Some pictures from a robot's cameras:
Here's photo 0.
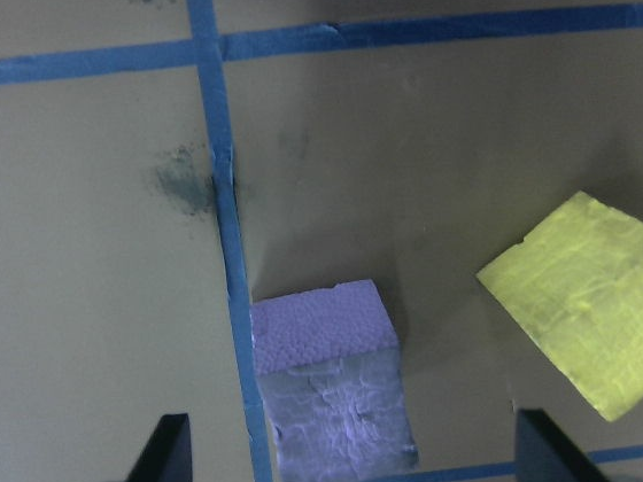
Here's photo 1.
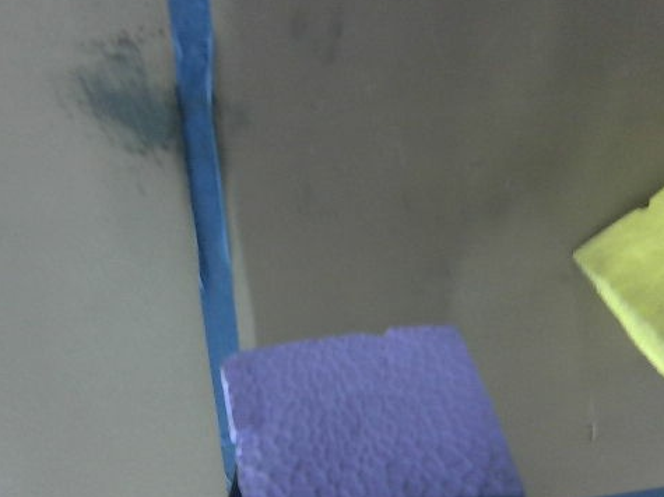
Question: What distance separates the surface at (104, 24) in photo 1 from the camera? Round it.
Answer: approx. 16cm

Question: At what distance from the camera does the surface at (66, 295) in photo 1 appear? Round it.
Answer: approx. 19cm

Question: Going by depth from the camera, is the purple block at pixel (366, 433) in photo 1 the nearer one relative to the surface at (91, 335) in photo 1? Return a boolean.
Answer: true

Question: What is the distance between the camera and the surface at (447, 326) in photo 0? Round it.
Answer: approx. 27cm

